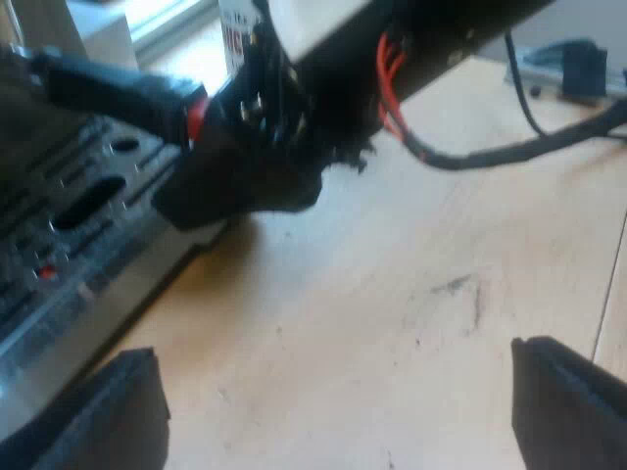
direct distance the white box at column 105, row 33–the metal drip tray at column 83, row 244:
8.7 inches
